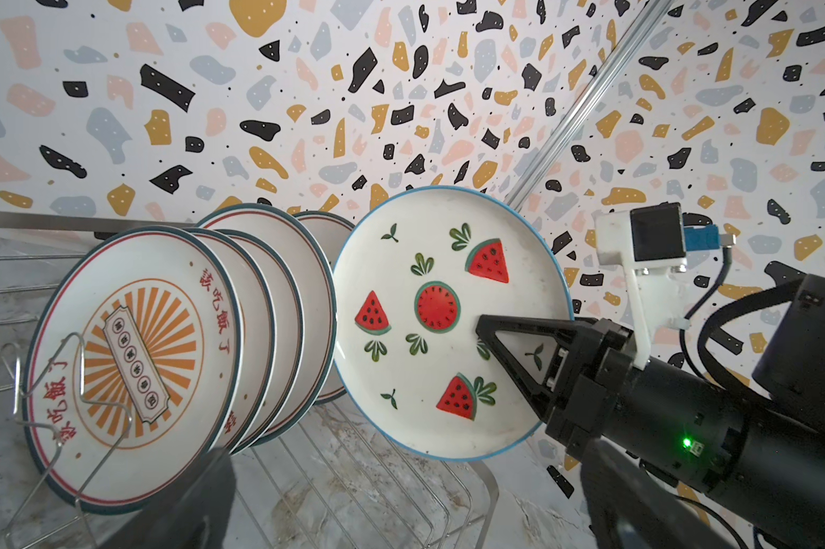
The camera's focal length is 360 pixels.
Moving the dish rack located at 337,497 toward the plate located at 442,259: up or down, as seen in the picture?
up

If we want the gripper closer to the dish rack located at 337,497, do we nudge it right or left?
left

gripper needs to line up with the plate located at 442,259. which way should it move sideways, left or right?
right

